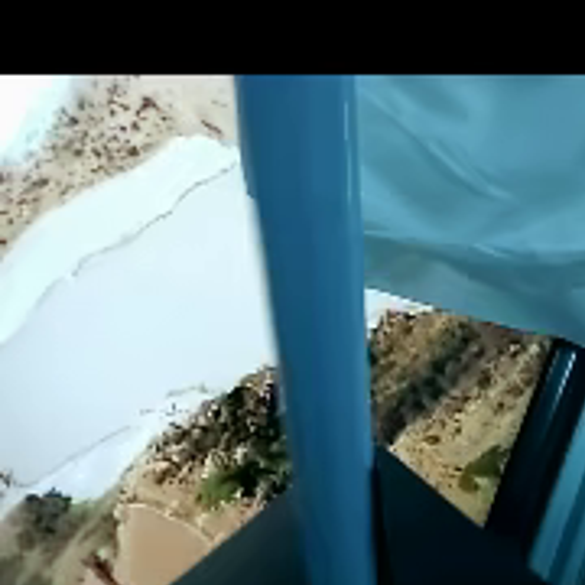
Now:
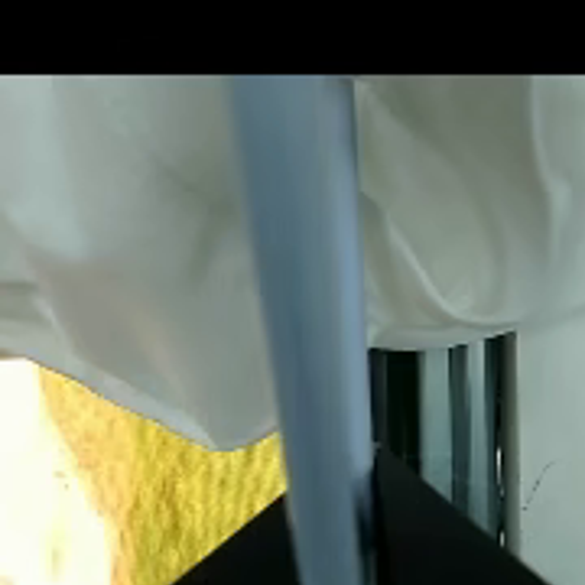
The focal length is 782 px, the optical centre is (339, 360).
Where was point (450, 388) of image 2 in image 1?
out of view
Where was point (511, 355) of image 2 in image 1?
out of view
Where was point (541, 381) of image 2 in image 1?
out of view
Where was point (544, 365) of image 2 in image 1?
out of view
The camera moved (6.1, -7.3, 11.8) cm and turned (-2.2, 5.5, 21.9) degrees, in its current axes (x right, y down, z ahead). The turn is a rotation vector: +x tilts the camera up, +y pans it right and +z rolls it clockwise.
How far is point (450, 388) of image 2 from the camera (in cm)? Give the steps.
In image 1: out of view, so can't triangulate
Depth: about 34.3 cm
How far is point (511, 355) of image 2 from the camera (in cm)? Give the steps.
In image 1: out of view, so can't triangulate
Depth: about 34.9 cm
